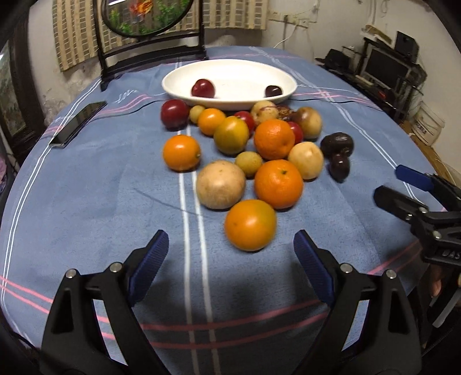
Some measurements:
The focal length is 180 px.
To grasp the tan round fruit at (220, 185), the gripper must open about 4 cm.
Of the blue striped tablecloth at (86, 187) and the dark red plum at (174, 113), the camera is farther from the dark red plum.
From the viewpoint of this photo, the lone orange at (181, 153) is 16 cm away.
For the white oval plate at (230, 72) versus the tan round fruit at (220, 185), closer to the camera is the tan round fruit.
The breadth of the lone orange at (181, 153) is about 4 cm.
